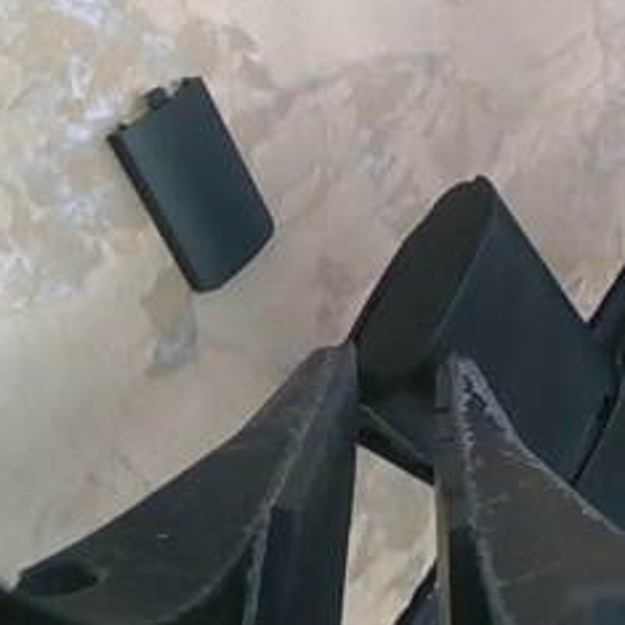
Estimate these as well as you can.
The small black cover: how long in inches?

2.3

please estimate depth for the small black cover
(Unit: inches)

12.0

